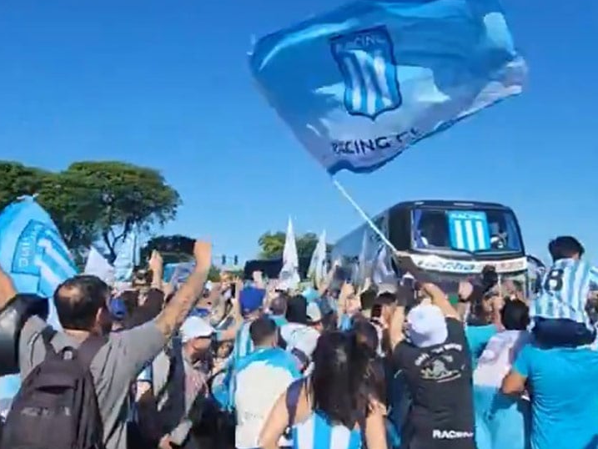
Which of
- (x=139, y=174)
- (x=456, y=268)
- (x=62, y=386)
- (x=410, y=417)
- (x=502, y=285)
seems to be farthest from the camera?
(x=139, y=174)

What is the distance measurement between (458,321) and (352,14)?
2.15m

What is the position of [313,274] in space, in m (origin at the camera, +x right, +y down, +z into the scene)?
(0.23, 0.81, 13.58)

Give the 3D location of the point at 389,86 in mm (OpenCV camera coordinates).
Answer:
(581, -888, 5405)

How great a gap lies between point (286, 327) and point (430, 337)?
6.67ft

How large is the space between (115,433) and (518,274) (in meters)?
14.1

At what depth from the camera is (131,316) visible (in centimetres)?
553

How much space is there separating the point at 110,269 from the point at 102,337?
2649 mm

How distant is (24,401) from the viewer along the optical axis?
130 inches

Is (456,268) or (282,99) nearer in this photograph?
(282,99)

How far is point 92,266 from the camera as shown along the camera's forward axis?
5.81 meters

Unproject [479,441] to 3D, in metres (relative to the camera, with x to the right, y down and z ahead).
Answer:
(1.12, 1.35, 5.09)

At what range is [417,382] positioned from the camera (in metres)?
4.67

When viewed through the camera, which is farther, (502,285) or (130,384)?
(502,285)

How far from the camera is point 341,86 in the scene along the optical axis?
18.0 feet

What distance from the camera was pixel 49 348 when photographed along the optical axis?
352 cm

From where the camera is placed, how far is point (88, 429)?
10.9 ft

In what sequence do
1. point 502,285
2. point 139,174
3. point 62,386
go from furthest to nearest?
point 139,174 → point 502,285 → point 62,386

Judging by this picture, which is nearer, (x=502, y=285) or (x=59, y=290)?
(x=59, y=290)

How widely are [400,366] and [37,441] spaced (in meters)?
2.21

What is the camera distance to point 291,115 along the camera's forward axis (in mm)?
5596

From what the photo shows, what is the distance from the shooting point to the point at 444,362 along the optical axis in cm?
460

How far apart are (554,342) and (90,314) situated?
2506 millimetres
